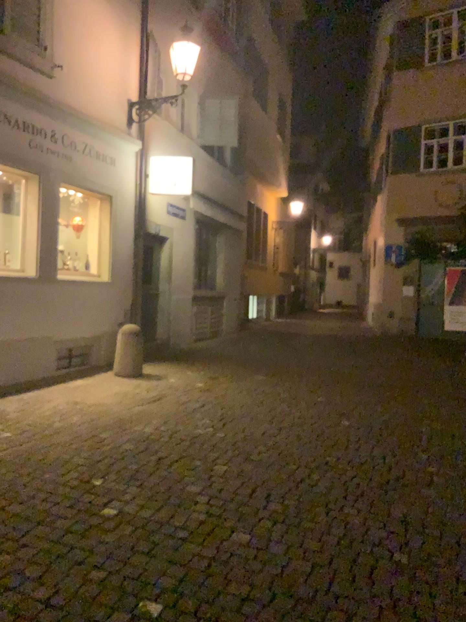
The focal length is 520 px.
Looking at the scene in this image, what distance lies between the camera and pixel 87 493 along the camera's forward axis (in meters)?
3.37

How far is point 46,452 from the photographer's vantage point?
13.1 ft

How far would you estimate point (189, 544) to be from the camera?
9.36 feet

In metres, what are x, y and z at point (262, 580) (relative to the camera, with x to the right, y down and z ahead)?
(0.15, 1.36, 2.57)

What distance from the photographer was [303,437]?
482 cm

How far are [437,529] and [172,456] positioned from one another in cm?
195

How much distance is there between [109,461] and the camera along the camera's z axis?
3.90 metres

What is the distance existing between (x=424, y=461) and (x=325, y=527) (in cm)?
166

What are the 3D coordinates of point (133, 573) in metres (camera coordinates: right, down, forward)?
(-0.48, 1.32, 2.55)

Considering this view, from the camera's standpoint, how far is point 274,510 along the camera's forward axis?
3.32 meters

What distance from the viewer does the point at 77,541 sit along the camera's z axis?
2.80 metres

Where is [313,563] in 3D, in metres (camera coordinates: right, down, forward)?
(0.43, 1.37, 2.75)

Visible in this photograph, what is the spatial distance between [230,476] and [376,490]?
105 centimetres

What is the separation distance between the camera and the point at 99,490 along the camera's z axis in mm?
3414

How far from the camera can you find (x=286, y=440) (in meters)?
4.72
